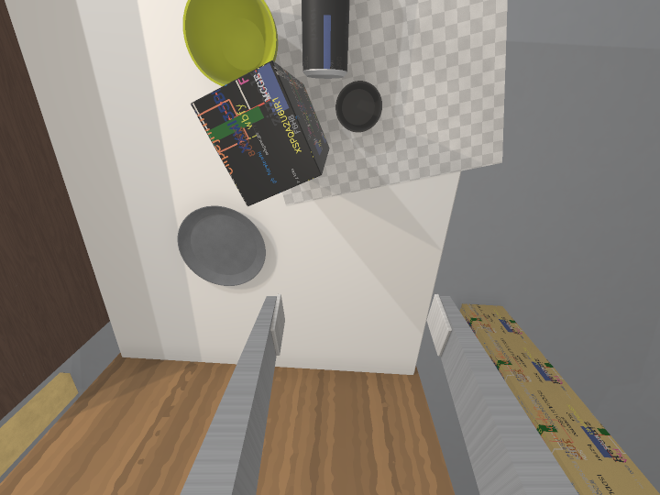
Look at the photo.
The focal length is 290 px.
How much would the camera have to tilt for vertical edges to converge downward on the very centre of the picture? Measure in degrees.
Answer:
25
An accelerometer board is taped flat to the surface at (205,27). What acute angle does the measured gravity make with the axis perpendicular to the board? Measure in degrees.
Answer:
56
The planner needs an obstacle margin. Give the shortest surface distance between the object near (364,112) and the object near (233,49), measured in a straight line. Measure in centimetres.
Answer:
8
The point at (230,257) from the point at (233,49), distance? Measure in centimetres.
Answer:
29
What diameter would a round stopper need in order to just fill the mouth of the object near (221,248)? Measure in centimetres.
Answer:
14
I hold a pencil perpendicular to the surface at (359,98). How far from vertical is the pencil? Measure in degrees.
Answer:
0
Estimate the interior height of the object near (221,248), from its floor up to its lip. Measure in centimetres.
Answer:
1
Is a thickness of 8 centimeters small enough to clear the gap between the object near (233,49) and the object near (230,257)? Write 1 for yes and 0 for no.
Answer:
1
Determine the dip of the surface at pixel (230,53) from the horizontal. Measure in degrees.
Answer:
0
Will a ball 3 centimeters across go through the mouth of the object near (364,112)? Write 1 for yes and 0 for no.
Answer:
1
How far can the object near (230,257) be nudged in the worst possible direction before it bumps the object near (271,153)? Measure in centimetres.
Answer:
10
